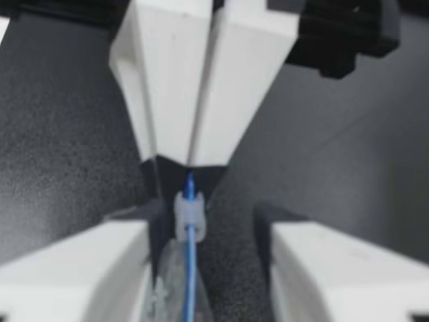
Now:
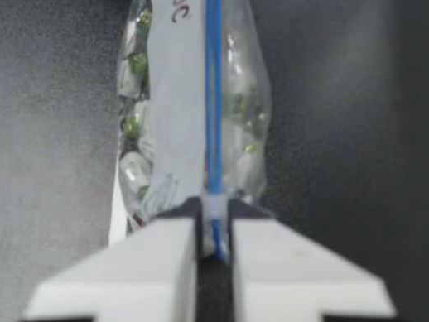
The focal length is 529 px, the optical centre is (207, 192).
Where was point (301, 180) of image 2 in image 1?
out of view
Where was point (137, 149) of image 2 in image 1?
out of view
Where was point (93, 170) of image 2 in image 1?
out of view
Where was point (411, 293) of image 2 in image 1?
out of view
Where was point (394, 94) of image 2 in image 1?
out of view
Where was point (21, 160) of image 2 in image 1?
out of view
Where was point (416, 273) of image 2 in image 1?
out of view
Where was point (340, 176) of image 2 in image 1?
out of view
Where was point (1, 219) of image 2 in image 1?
out of view
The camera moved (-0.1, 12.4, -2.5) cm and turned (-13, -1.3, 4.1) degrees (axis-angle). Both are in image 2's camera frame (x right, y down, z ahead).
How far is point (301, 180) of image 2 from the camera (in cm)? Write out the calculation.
In image 1: out of view, so can't triangulate
Depth: about 33.6 cm
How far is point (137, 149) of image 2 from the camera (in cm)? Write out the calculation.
In image 1: out of view, so can't triangulate
Depth: about 29.8 cm
